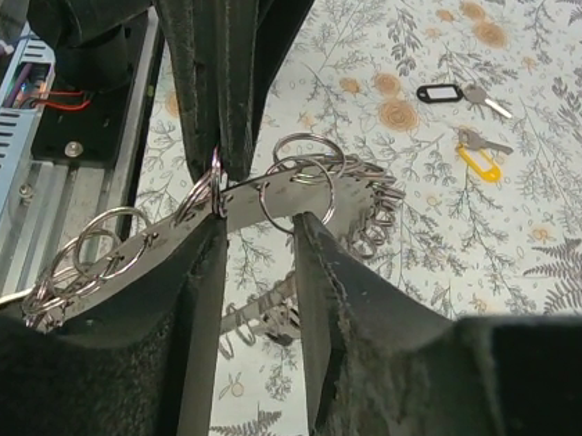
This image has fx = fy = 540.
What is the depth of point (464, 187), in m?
0.481
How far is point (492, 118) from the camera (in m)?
0.534
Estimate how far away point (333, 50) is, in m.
0.564
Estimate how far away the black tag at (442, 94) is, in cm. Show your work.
Real span ≈ 5.0 cm
Opposite edges: (416, 94), (463, 94)
Apparent span = 463 - 416 = 47 px
Distance = focal length × real span / apparent span = 540 × 5.0 / 47 = 57.4 cm
